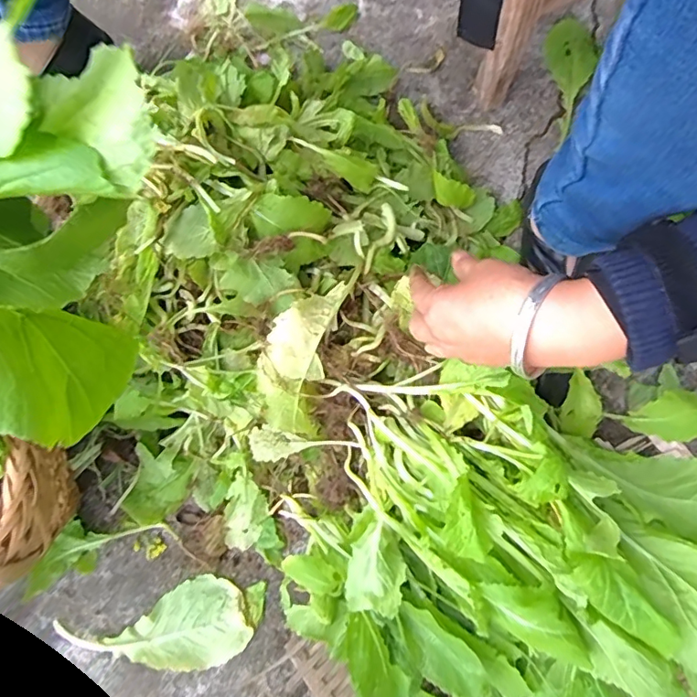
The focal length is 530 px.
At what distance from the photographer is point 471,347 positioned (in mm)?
346

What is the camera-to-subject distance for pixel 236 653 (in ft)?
1.566

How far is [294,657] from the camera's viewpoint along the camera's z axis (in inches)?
17.06

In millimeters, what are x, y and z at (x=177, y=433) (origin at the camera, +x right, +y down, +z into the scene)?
(-156, 78, 483)

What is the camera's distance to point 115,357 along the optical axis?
11.93 inches

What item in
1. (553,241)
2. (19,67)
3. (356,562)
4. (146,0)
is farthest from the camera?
(146,0)

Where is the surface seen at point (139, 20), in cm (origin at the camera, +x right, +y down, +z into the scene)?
(-25.5, -40.0, 64.4)

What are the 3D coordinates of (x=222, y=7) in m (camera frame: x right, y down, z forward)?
(-0.151, -0.409, 0.634)

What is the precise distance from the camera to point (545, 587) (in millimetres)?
379

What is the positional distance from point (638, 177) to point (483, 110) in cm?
35.7

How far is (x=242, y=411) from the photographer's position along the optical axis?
46.3 cm

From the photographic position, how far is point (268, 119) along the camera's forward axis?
0.484 m

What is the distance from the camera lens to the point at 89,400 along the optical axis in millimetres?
287

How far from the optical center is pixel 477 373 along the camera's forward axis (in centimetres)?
40.9

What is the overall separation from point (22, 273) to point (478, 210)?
1.454 ft

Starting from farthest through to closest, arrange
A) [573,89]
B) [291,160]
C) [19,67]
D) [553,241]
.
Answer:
1. [573,89]
2. [291,160]
3. [553,241]
4. [19,67]

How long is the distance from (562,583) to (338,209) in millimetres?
349

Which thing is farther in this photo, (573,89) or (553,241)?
(573,89)

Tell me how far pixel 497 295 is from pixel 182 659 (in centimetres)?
42.6

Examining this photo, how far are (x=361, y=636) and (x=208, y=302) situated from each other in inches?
11.40

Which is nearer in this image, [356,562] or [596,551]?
[596,551]

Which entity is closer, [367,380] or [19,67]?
[19,67]

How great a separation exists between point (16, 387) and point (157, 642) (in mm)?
342
